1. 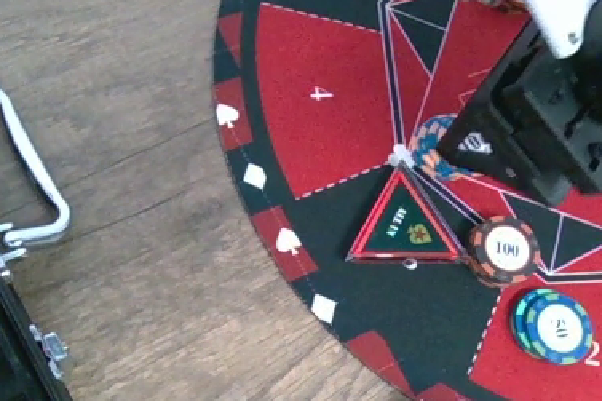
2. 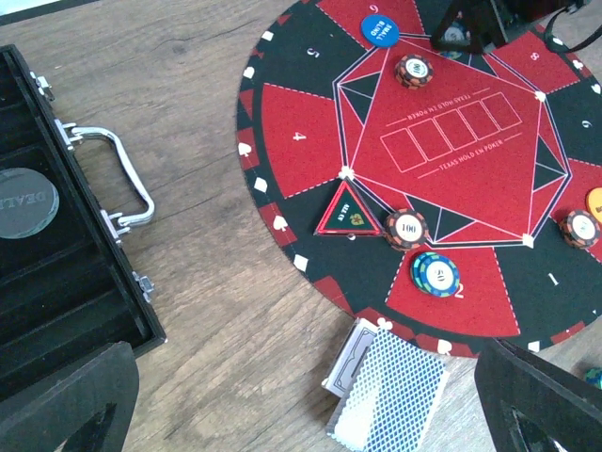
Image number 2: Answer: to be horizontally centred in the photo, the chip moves left.
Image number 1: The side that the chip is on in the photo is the right.
